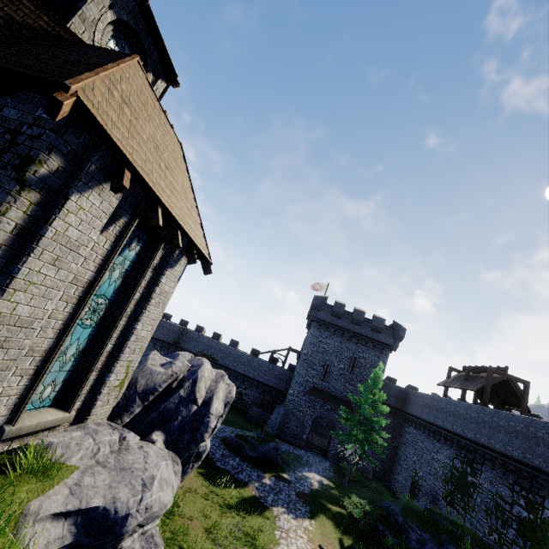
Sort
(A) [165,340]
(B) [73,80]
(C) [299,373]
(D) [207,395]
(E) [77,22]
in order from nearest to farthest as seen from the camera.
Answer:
(B) [73,80], (E) [77,22], (D) [207,395], (C) [299,373], (A) [165,340]

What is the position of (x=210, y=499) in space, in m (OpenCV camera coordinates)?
(-3.20, 11.26, 13.73)

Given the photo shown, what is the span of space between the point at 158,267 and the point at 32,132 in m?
4.38

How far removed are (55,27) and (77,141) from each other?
4738 millimetres

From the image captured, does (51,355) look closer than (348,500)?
Yes

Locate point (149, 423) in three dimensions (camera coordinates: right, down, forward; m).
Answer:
(-4.23, 5.04, 9.30)

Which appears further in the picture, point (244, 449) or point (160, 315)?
point (244, 449)

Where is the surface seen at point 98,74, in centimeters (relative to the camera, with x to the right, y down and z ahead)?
(-295, -335, 460)

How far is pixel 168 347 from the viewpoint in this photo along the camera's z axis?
3778 centimetres

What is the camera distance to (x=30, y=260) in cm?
438

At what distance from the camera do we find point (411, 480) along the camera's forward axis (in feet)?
89.7

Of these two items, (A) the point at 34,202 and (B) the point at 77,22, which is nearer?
(A) the point at 34,202

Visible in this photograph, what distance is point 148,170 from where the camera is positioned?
607 centimetres

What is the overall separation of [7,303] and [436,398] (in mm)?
32780

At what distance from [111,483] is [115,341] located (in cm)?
320

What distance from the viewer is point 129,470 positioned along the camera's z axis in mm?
6383

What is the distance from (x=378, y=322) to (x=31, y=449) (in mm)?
33444

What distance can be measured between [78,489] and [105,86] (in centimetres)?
768

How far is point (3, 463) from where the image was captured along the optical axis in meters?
5.14

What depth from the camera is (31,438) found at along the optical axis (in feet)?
19.3

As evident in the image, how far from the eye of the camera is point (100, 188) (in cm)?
516

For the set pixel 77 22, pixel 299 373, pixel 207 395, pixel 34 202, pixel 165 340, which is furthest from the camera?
pixel 165 340

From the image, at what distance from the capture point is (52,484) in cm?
525
